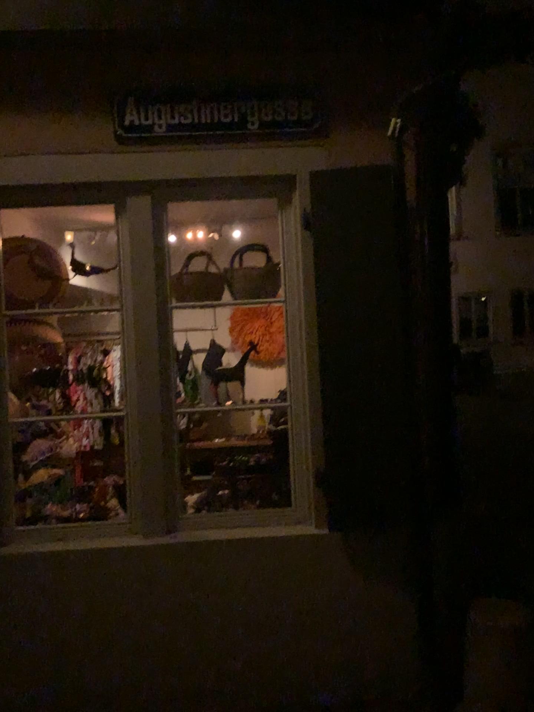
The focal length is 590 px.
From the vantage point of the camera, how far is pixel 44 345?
2.96 meters

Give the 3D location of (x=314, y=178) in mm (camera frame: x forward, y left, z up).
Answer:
(2572, -210, 737)

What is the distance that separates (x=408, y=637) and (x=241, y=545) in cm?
81

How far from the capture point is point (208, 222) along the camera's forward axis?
419 cm

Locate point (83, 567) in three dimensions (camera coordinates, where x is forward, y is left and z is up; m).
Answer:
(2.50, 0.77, -0.92)

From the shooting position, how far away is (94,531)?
2.57 meters

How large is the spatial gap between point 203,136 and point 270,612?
2054 millimetres

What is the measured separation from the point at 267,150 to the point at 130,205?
2.10 ft

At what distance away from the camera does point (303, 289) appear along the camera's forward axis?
102 inches

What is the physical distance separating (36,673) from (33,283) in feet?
6.38

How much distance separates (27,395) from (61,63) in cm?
145

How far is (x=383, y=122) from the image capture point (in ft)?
8.52

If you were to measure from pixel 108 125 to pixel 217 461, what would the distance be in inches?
61.1

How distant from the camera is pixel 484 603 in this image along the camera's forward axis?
241 centimetres

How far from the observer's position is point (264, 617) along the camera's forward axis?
252cm

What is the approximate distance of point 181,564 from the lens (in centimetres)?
252

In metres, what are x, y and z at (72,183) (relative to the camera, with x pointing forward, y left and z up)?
(2.56, 0.83, 0.71)

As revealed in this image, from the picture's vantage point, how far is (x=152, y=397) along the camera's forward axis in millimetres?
2588
